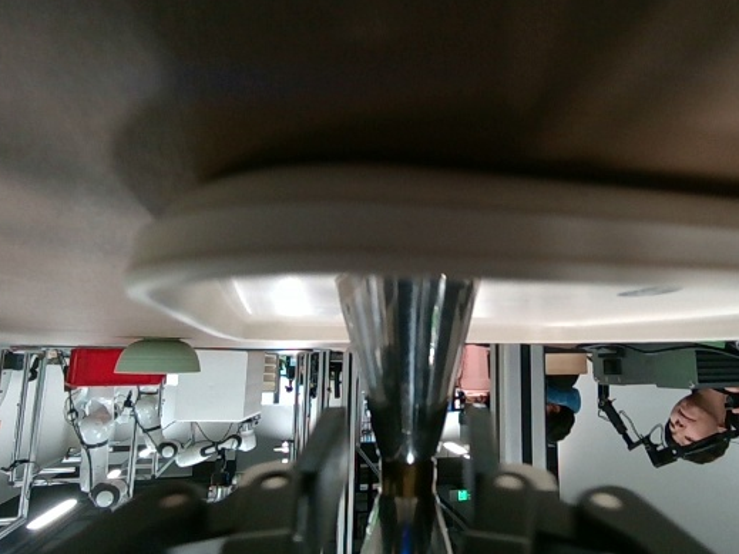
Operator: Say the move that gets the fingers lined up with the metal jigger @ (407, 323). In millimetres, please. Leave out the unit. Count right and down as positive.
Robot: (4, -52)
